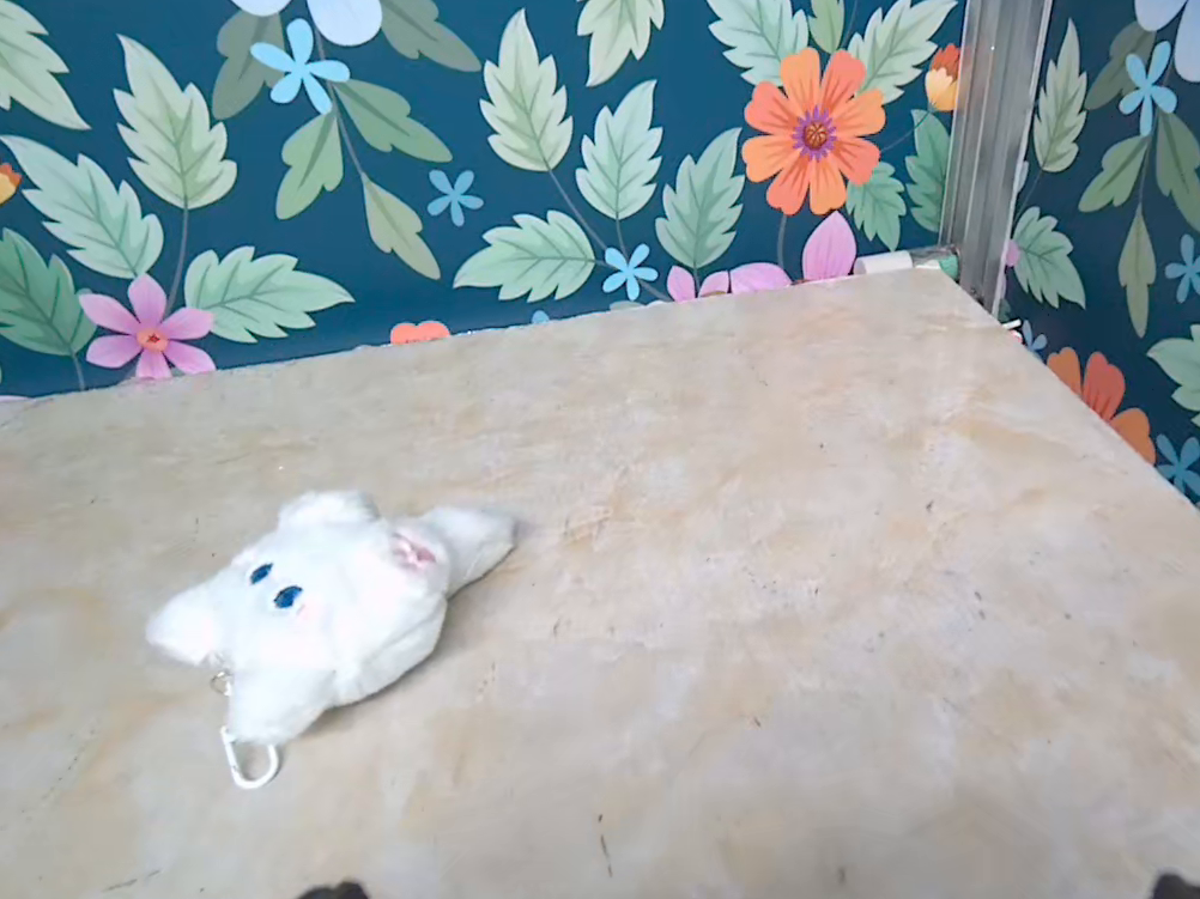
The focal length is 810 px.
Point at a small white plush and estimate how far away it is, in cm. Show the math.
Position in the image: (319, 613)
Edges: (283, 508), (396, 679)
Span in the image = sqrt((396 - 283)**2 + (679 - 508)**2) = 205 px
Actual span ~ 6.5 cm
Distance from the camera = focal length * actual span / span in the image = 810 * 6.5 / 205 = 25.7 cm
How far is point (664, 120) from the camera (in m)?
0.458
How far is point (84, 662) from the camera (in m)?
0.271
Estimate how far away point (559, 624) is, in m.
0.282
